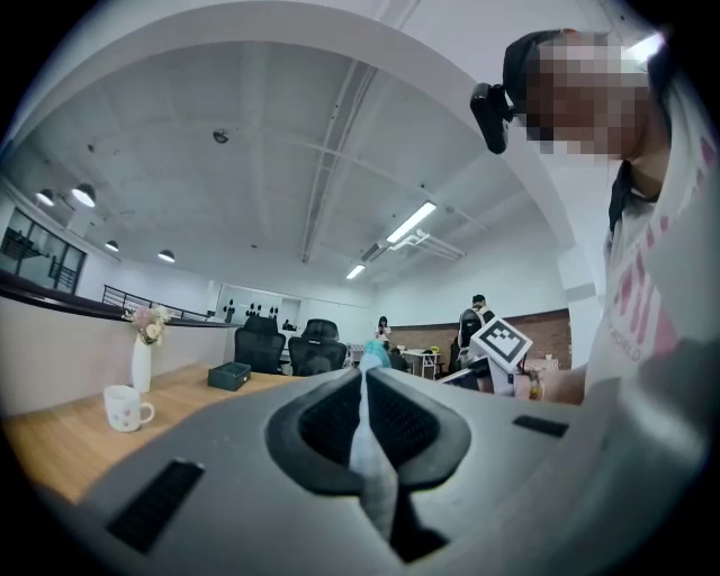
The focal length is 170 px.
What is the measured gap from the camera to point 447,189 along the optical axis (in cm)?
231.8

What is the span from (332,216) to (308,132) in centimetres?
180.5

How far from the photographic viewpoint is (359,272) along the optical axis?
4903 mm

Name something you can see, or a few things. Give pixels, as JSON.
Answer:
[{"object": "fabric", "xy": [367, 442]}]

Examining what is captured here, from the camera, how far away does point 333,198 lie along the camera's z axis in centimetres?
284.6

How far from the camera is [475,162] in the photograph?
5.841ft

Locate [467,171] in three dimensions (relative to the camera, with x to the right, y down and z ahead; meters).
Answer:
(1.535, -1.655, 1.946)

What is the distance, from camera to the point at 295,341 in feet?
4.379

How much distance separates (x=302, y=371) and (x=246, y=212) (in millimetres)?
3970

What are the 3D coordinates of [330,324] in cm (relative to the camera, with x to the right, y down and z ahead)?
(-27.0, 33.9, 144.2)

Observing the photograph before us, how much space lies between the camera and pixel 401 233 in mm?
2861

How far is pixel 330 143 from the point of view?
1926mm

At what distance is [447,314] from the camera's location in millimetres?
3325

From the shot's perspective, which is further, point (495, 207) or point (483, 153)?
point (495, 207)

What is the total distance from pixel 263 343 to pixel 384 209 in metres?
2.964

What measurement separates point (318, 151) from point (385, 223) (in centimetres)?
190.3

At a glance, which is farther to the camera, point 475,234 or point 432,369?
point 432,369

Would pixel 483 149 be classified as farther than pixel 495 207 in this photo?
No
